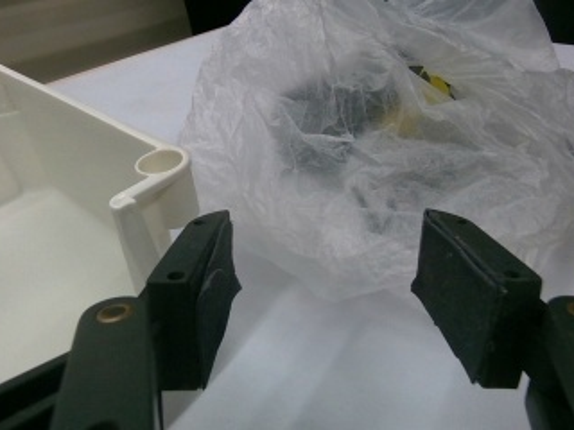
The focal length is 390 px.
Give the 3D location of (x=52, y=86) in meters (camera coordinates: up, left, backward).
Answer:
(0.139, 0.254, -0.421)

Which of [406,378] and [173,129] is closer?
[406,378]

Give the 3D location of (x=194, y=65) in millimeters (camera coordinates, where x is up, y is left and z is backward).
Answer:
(175, 108, -455)

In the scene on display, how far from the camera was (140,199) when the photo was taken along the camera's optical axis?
0.13 m

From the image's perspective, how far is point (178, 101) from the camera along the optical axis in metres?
0.38

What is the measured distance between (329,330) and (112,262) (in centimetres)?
12.4

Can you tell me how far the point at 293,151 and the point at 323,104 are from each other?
32 mm

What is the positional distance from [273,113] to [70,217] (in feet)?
0.49

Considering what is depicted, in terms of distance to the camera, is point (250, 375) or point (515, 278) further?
point (250, 375)

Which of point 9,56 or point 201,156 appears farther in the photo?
point 9,56

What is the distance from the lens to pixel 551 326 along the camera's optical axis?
2.53 inches

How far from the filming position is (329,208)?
0.554 ft

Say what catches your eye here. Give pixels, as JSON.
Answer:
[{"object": "bag", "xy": [409, 135]}]

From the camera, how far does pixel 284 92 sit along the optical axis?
0.652ft

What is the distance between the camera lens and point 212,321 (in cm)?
8.0

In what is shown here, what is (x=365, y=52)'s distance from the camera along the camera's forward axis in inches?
7.84

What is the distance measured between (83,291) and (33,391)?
0.15 meters

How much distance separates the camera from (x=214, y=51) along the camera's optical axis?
219 mm
